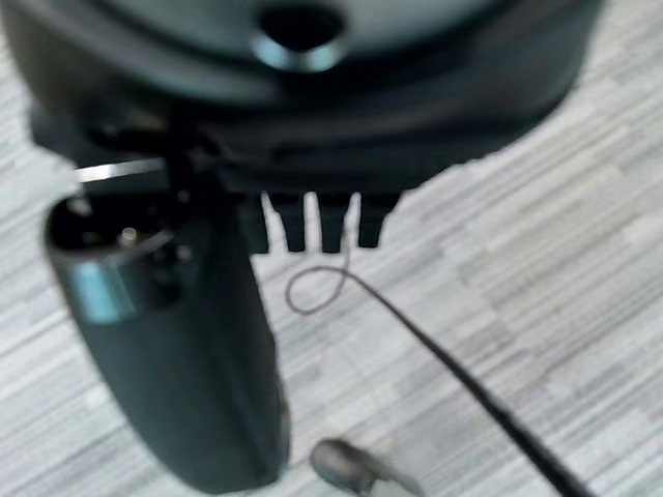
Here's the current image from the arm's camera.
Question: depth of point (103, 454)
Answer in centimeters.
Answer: 61.2

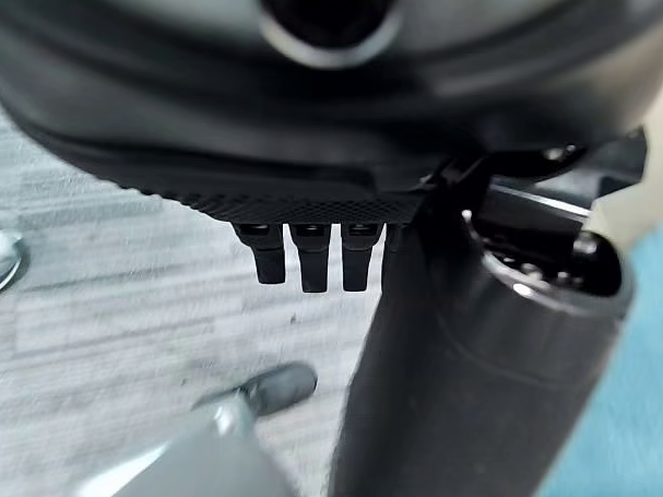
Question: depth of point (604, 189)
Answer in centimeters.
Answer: 5.9

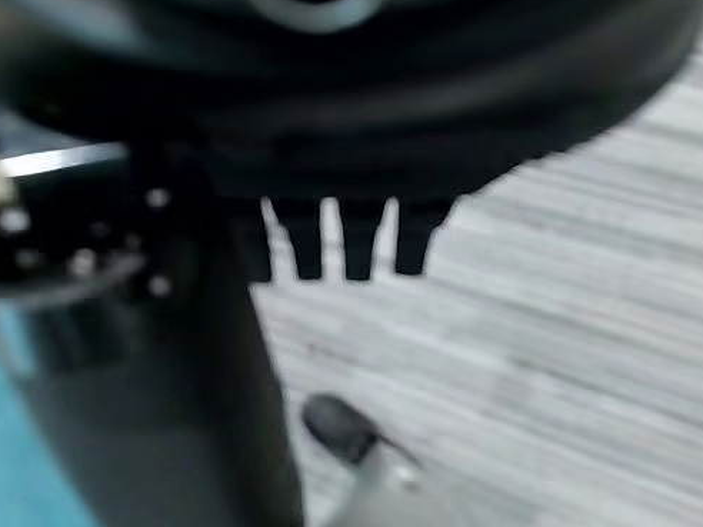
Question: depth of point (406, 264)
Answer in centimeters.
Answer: 14.0

